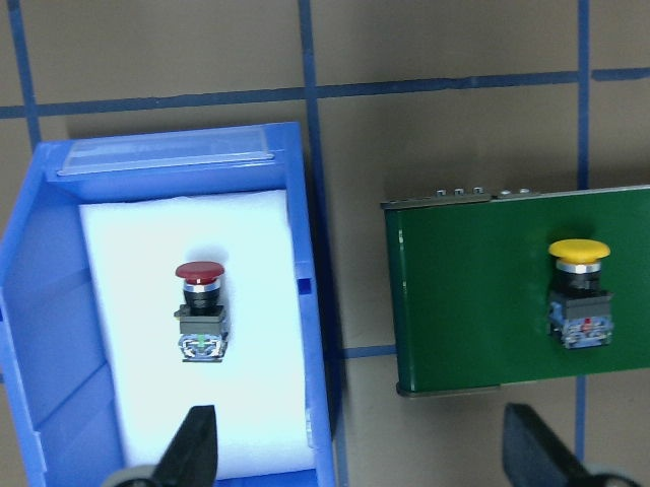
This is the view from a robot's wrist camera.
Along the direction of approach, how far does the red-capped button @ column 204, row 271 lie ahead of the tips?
20.5 cm.
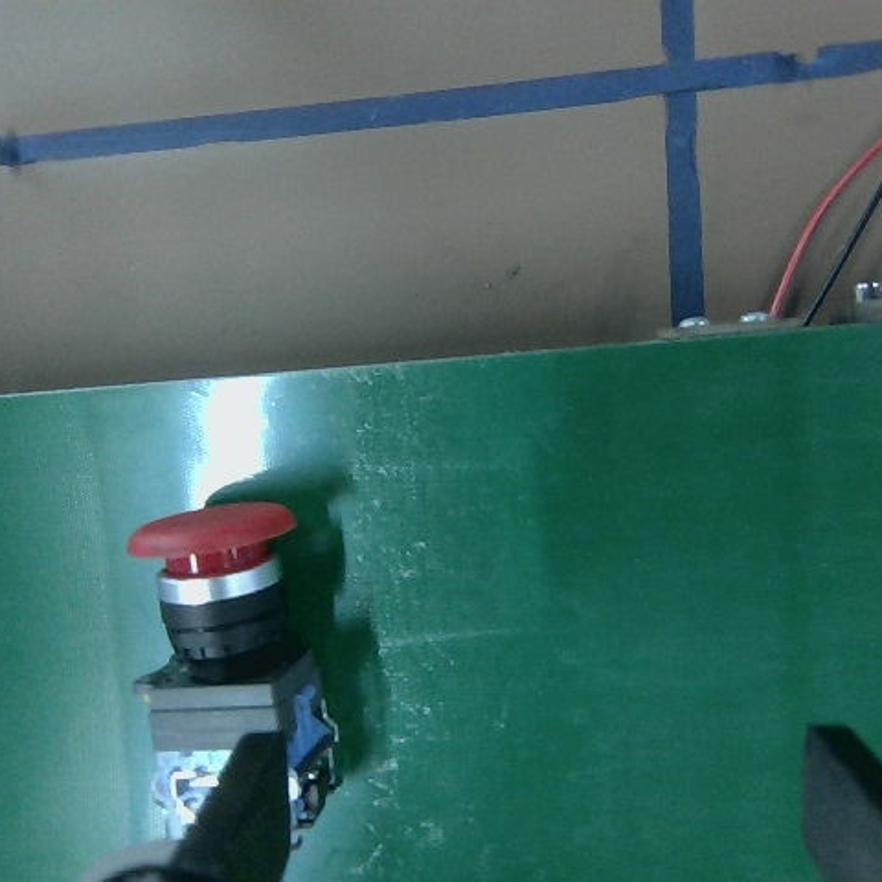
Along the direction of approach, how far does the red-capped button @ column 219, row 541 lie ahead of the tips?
5.1 cm.
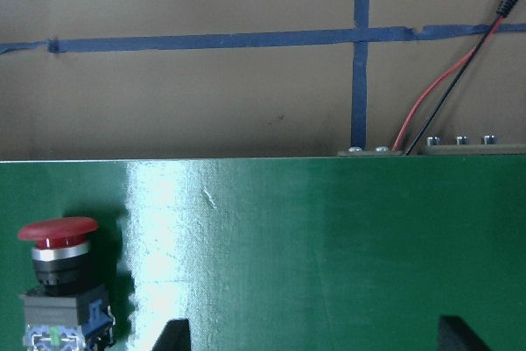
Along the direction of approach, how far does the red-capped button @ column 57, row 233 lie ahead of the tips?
6.5 cm.
